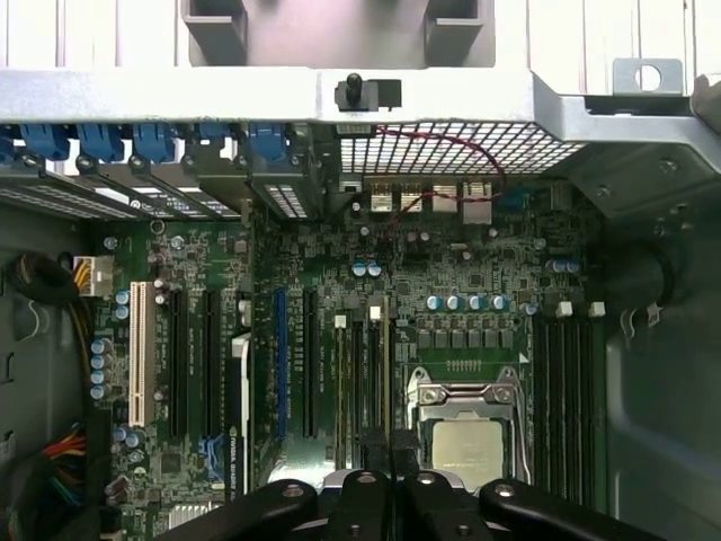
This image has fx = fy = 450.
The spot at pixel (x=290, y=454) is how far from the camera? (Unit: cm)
27.5
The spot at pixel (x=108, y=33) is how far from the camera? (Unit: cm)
30.2
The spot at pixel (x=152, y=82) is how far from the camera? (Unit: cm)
13.0
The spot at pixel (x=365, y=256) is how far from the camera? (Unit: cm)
28.1
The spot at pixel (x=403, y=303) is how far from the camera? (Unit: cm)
28.1
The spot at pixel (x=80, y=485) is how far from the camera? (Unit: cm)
24.8
